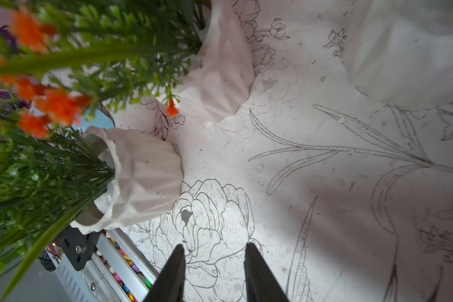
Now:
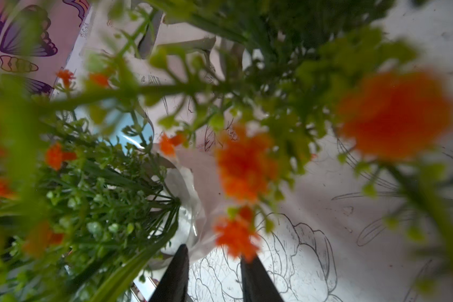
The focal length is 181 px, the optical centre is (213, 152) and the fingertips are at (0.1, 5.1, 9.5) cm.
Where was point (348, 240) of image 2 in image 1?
[261, 191]
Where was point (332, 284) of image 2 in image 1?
[251, 229]
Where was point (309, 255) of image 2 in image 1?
[234, 209]
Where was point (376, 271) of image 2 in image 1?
[280, 213]
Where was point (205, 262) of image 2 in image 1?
[159, 230]
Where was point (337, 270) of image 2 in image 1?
[254, 217]
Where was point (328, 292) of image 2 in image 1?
[249, 236]
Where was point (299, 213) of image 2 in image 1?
[226, 176]
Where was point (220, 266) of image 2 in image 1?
[171, 231]
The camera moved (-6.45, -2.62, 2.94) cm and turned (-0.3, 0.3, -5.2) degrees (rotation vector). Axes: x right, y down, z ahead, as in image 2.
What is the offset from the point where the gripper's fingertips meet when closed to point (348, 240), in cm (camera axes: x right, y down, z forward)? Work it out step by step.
Match in image 1: (261, 191)
Lens distortion: small
With the camera's turn undone = (261, 191) rotated by (0.3, -0.3, 5.2) degrees = (256, 194)
Parallax in x = 256 - 348 = -92 px
Pixels from centre = 256 - 213 = 43 px
Depth = (focal length · move right - pixels from centre · move ahead) / parallax = (181 · (-6.45) - 43 · 2.94) / (-92) = (-1167.45 - 126.42) / (-92) = -1293.87 / (-92) = 14.1 cm
Right of the camera ≈ 10.5 cm
Down from the camera ≈ 6.4 cm
From the fingertips = (right, down, depth) - fingertips = (10.5, 6.4, 14.1) - (0.1, 5.1, 9.5) = (10.4, 1.3, 4.6) cm
Between the fingers? no
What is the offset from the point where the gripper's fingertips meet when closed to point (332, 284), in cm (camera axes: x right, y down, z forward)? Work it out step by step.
Match in image 1: (251, 229)
Lens distortion: small
With the camera's turn undone = (251, 229) rotated by (0.3, -0.3, 5.2) degrees = (243, 231)
Parallax in x = 243 - 332 = -89 px
Pixels from centre = 243 - 213 = 30 px
Depth = (focal length · move right - pixels from centre · move ahead) / parallax = (181 · (-6.45) - 30 · 2.94) / (-89) = (-1167.45 - 88.2) / (-89) = -1255.65 / (-89) = 14.1 cm
Right of the camera ≈ 9.2 cm
Down from the camera ≈ 9.6 cm
From the fingertips = (right, down, depth) - fingertips = (9.2, 9.6, 14.1) - (0.1, 5.1, 9.5) = (9.1, 4.5, 4.6) cm
Between the fingers? no
